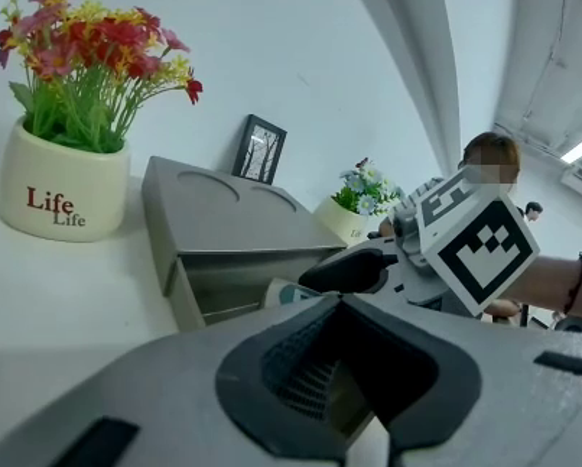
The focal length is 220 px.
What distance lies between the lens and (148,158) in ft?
1.231

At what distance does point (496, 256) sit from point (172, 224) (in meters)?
0.235

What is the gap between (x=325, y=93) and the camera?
0.510m

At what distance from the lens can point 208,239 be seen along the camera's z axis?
0.618 feet

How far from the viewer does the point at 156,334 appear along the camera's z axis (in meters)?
0.153

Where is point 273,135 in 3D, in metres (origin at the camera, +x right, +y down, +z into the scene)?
(-0.048, -0.235, 0.498)

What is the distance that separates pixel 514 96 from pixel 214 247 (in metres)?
4.203

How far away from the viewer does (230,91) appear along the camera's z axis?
383 mm

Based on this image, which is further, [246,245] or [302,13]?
[302,13]

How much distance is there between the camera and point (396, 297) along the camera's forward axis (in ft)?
0.459

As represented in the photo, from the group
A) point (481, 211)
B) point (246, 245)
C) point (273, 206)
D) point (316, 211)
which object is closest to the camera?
point (481, 211)

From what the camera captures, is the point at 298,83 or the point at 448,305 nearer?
the point at 448,305

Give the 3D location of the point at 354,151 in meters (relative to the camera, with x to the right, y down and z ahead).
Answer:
(0.233, -0.306, 0.749)

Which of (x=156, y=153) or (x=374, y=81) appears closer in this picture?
(x=156, y=153)

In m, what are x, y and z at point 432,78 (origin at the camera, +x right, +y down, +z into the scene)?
(0.661, -0.728, 0.730)

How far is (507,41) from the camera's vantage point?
0.860 meters

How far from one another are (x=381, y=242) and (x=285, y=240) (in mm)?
107

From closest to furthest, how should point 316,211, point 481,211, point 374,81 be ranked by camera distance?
point 481,211, point 316,211, point 374,81

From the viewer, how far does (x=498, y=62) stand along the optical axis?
97.5 centimetres

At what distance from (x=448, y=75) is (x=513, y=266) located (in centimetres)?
103.4

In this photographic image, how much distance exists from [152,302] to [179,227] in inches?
2.58

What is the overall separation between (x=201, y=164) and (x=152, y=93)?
311 mm

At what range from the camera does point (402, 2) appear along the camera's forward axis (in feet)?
1.279
